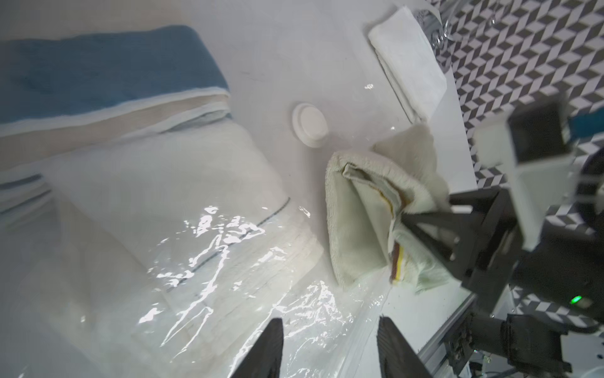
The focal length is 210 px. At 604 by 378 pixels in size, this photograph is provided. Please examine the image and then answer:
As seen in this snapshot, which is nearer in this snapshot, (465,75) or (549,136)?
(549,136)

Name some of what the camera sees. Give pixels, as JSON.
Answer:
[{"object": "pale green folded towel", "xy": [359, 222]}]

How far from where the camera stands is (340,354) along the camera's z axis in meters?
0.273

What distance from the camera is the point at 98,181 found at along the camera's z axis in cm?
12.6

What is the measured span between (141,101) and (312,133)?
19.1 cm

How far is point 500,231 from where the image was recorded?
0.553 ft

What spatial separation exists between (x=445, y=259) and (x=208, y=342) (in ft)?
0.680

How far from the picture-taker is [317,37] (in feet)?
1.068

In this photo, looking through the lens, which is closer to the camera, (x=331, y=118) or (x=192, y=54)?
(x=192, y=54)

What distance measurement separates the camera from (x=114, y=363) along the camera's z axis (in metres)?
0.132

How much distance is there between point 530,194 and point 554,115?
48 mm

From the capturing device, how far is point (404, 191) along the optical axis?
0.216 m

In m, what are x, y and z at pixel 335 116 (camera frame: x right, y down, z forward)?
(0.039, -0.111, 0.324)

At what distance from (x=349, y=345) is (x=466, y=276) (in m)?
0.180

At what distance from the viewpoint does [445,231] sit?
200 mm

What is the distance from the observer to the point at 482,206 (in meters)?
0.203

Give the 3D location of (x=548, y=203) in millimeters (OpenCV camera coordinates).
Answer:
(160, 5, 141)

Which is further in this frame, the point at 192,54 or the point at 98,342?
the point at 192,54
